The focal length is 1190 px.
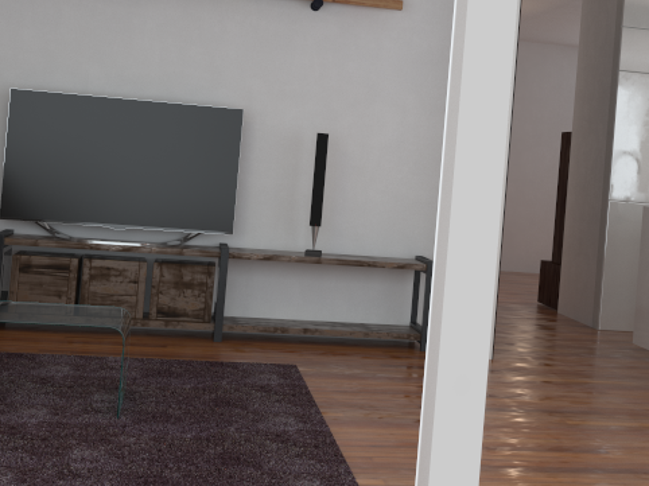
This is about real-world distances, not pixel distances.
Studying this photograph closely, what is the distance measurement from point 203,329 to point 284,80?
1487 millimetres

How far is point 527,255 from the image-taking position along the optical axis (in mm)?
12891

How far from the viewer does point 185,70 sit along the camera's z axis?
684 cm

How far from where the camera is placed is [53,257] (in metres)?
6.51

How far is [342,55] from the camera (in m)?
6.94

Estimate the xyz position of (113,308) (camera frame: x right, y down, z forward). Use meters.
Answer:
(-0.83, 0.26, 4.95)

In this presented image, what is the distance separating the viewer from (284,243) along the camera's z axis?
6.98m

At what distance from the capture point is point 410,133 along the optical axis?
23.0 feet

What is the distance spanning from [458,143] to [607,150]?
6531 millimetres

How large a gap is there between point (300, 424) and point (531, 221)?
8663 millimetres

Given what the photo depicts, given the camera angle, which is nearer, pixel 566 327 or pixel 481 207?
pixel 481 207

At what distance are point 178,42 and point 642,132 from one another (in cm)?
336

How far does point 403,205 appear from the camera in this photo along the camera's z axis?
277 inches

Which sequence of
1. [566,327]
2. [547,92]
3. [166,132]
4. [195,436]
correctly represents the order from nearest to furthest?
[195,436]
[166,132]
[566,327]
[547,92]

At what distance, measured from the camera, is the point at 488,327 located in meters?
2.02

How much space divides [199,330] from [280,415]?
7.53 feet

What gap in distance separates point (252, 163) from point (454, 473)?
5.00 meters

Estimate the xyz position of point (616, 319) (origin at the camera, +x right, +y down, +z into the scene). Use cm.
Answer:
(204, 54, 826)

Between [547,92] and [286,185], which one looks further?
[547,92]

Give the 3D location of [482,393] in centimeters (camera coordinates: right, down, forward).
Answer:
(27, 25, 203)

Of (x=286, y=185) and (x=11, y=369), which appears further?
(x=286, y=185)

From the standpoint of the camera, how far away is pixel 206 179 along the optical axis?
22.0 feet

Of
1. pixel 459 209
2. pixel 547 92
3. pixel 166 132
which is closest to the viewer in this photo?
pixel 459 209
